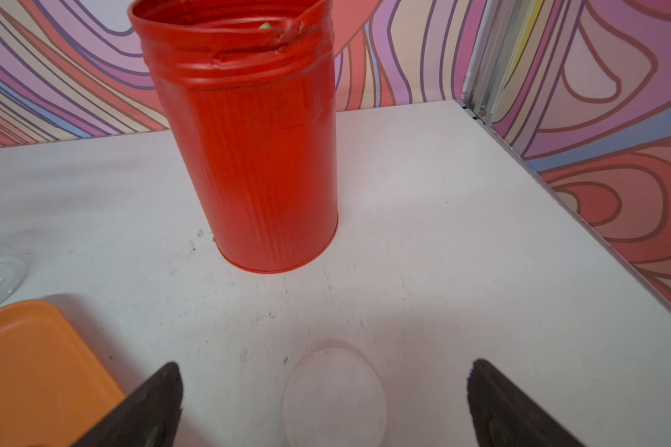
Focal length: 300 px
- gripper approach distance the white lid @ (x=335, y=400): 0.032 metres
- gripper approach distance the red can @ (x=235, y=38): 0.074 metres
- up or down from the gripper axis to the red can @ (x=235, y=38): Up
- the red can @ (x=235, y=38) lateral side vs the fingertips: Left
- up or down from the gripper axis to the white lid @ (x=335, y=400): Down
